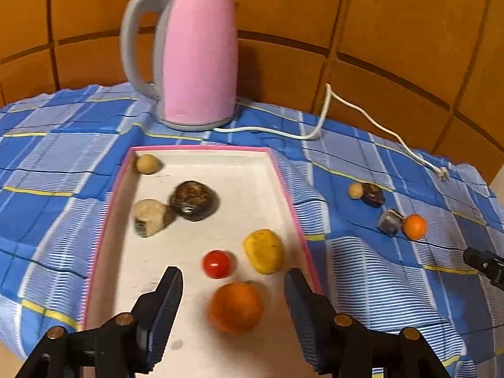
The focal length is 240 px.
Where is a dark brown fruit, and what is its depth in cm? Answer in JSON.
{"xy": [193, 200], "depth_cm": 25.2}
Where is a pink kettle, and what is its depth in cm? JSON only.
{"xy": [196, 59], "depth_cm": 30.9}
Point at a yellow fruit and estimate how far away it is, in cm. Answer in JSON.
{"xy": [264, 251], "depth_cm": 21.9}
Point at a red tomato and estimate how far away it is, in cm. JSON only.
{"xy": [217, 264], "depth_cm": 20.5}
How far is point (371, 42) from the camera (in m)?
0.379
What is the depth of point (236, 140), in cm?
38.5
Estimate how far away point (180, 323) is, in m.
0.184
